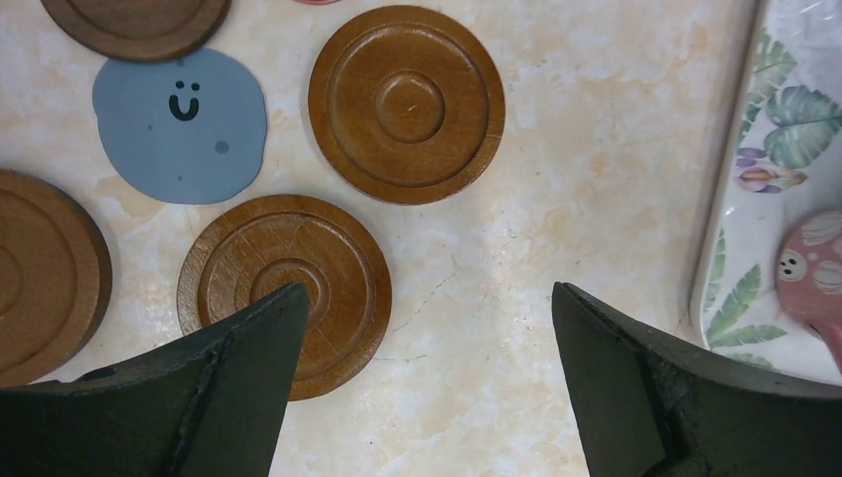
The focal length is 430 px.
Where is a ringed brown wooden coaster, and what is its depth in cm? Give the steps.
Location: (54, 250)
Opposite edges: (56, 188), (56, 367)
Size in the image = 367 - 188 = 179 px
Real size: about 8.7 cm
Depth = focal length * real size / size in the image = 430 * 8.7 / 179 = 20.9 cm
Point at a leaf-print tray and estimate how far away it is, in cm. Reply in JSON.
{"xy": [781, 164], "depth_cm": 28.7}
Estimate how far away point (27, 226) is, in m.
0.203
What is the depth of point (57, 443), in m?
0.052
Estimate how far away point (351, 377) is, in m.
0.231
